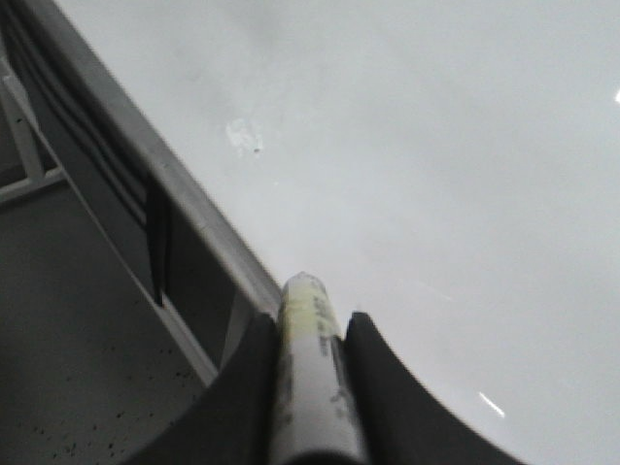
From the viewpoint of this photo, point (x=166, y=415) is 103.1 centimetres away.
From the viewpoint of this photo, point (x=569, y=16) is 22.9 centimetres away.
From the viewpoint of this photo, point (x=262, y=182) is 28.3 centimetres away.
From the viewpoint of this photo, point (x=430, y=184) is 24.6 centimetres away.
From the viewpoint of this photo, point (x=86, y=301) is 113.3 centimetres away.
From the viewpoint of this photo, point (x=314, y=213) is 26.8 centimetres away.
